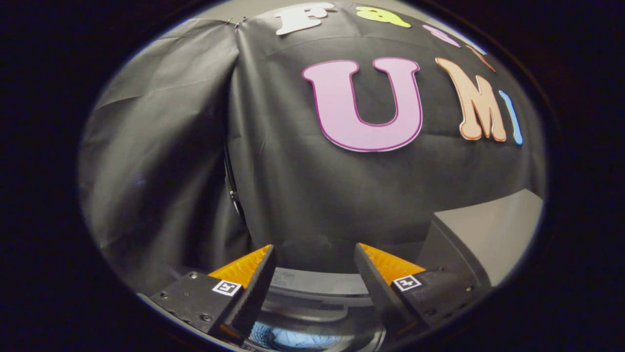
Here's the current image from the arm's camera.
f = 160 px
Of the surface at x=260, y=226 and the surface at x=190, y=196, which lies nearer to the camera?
the surface at x=190, y=196
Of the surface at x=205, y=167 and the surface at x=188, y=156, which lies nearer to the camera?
the surface at x=188, y=156
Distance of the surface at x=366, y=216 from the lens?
34.7 centimetres
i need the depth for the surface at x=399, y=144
30.5 centimetres
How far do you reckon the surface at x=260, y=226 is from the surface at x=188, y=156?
29.1 centimetres
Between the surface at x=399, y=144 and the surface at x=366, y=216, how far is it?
19.8 centimetres
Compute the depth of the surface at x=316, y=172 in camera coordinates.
35.7 centimetres
